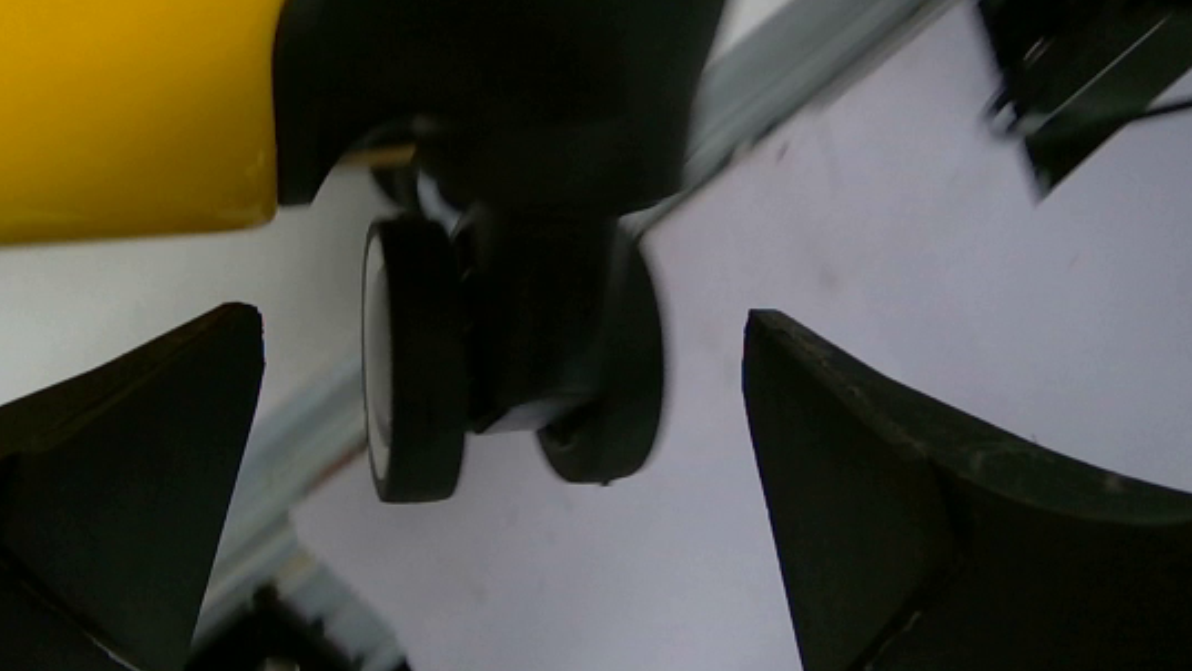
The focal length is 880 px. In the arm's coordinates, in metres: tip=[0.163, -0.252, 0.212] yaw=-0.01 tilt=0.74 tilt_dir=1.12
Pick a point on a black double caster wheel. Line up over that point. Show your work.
Black double caster wheel: at (425, 398)
Spot straight below the gripper: (497, 326)
Offset right in the picture ≈ -0.013 m
Offset up in the picture ≈ -0.011 m
Picture right, in the arm's axes = (cos(yaw), sin(yaw)) = (cos(-0.01), sin(-0.01)) = (1.000, -0.010)
Picture up, in the arm's axes = (-sin(yaw), cos(yaw)) = (0.010, 1.000)
Move = offset right · picture right + offset up · picture up = -0.013 · (1.000, -0.010) + (-0.011) · (0.010, 1.000) = (-0.013, -0.011) m
New position = tip + move = (0.163, -0.252) + (-0.013, -0.011) = (0.150, -0.263) m
Distance to move = √((-0.013)² + (-0.011)²) = 0.017 m
Lined up before moving (within 0.02 m)? 0.017 < 0.02, so yes
